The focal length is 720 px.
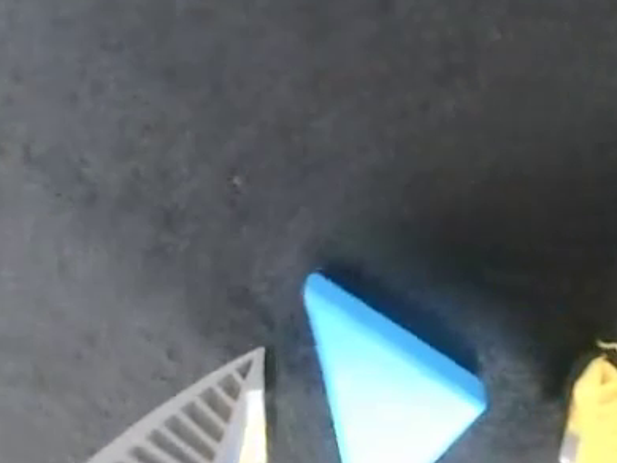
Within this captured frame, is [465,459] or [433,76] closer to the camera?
[433,76]

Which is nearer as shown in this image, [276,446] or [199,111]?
[199,111]

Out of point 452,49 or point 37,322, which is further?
point 37,322

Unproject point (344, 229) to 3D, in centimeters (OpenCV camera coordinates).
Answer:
(0.6, 0.0, 10.9)

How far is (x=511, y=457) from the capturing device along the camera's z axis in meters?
0.12

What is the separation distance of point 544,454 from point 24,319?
0.09 m

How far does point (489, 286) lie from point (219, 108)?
0.05 m

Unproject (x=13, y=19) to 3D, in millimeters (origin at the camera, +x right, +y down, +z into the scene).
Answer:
(-42, -30, 105)

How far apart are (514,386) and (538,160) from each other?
37 mm

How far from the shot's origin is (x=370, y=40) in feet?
0.33

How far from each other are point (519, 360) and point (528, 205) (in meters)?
0.03

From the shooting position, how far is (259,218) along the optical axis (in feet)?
0.36

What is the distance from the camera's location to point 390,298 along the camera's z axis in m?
0.11

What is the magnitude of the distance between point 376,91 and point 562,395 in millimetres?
57

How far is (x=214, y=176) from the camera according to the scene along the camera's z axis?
0.11m

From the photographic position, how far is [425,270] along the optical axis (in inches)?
4.34

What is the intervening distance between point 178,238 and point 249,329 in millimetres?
19

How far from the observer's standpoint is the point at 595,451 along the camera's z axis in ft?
0.32

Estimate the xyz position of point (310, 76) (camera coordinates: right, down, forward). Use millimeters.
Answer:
(0, -22, 102)

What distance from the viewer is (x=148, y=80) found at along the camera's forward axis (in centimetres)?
10.5

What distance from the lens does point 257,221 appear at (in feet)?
0.36
